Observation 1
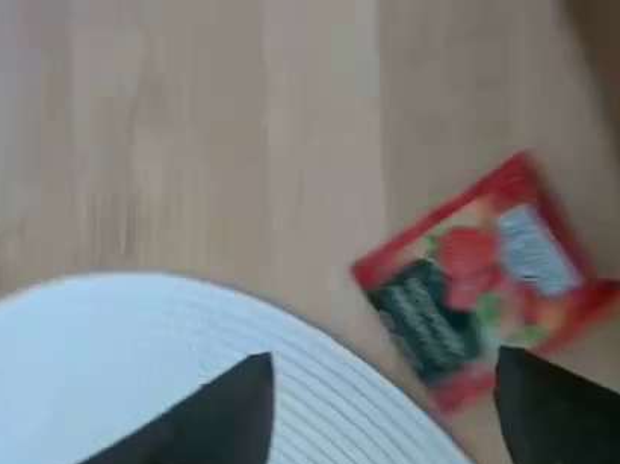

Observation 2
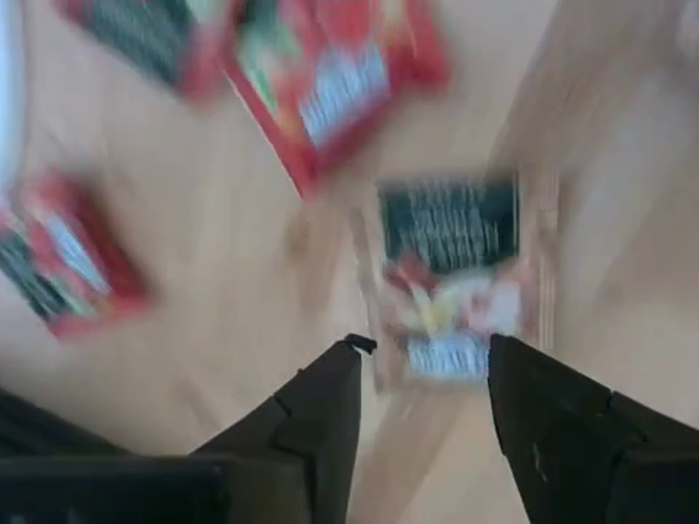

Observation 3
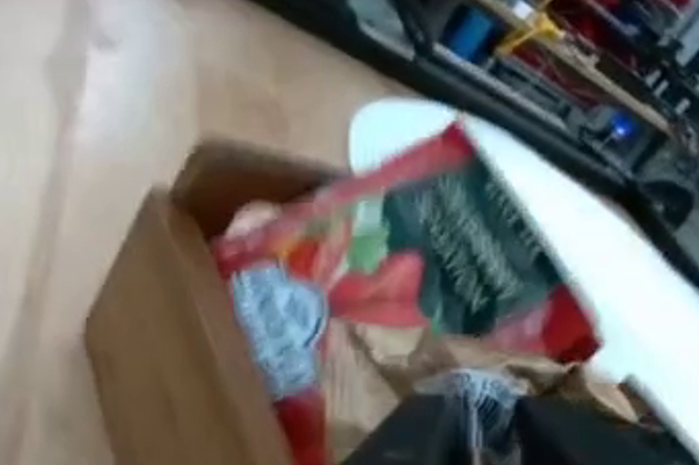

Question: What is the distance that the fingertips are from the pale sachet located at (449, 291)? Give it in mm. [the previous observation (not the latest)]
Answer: Roughly 54 mm.

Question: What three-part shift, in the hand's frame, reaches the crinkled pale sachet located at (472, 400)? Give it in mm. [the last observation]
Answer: Left by 3 mm, up by 7 mm, back by 10 mm.

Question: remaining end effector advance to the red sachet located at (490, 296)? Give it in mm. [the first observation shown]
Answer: Roughly 67 mm.

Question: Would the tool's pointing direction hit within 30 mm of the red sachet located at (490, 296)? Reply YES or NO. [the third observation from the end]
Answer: NO.

